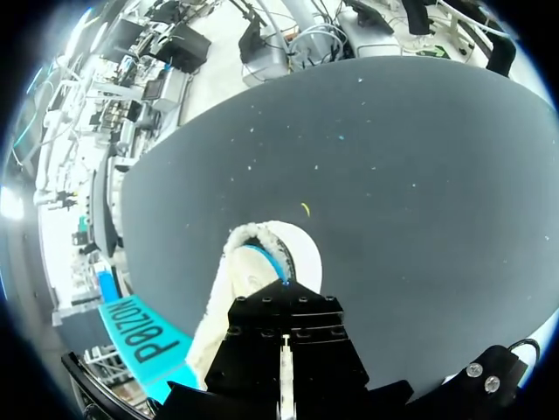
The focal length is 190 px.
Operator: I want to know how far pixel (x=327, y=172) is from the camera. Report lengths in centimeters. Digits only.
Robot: 15.4
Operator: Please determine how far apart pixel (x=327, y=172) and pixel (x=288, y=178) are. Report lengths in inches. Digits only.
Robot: 1.4
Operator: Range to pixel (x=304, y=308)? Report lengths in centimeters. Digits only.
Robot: 7.9
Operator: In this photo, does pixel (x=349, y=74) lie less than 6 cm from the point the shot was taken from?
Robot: No
